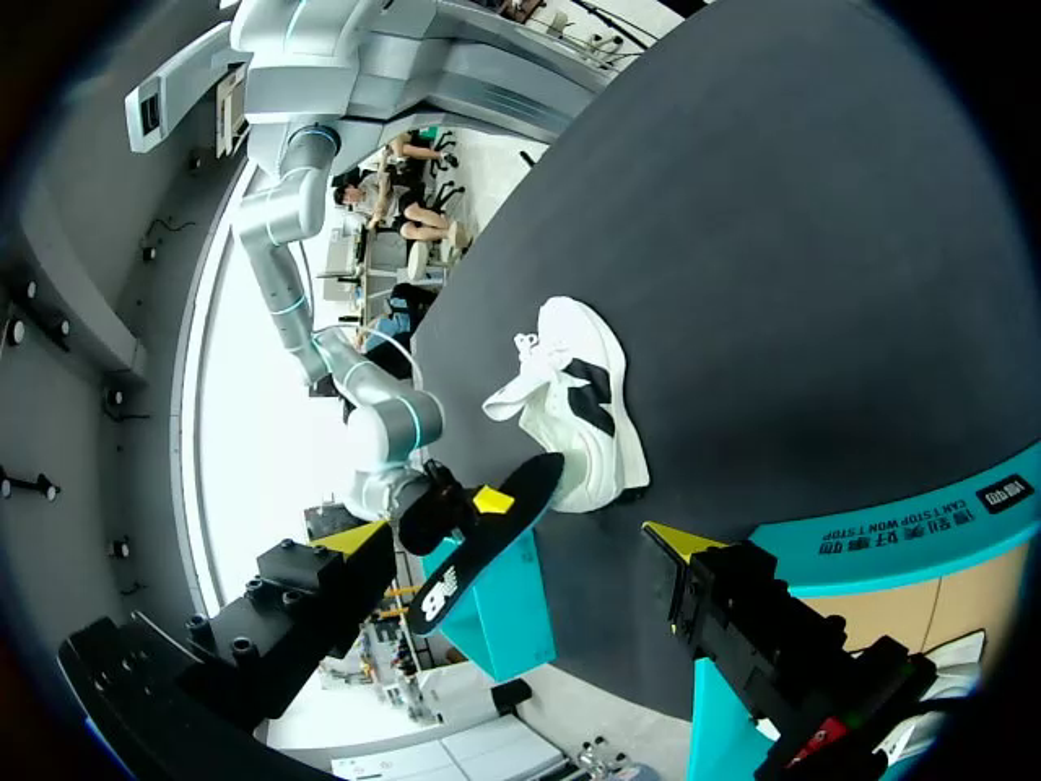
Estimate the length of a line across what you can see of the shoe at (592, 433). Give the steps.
Physical size ≈ 24.2 cm
Edge pixels: (522, 335), (631, 487)
Apparent size = sqrt((631 - 522)^2 + (487 - 335)^2) = 187 px
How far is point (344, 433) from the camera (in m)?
2.949
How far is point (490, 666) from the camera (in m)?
0.534
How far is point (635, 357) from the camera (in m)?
0.408
